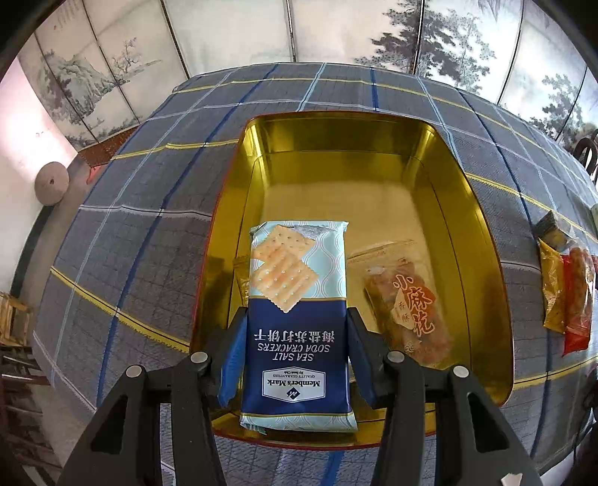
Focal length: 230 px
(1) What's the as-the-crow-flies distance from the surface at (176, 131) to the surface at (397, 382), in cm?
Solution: approx. 38 cm
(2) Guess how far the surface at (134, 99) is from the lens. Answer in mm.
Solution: approx. 817 mm
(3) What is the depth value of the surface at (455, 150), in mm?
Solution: approx. 217 mm
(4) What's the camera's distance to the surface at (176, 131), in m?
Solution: approx. 0.28 m
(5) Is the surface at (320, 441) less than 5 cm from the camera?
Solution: no
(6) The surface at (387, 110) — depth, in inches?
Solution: approx. 10 in
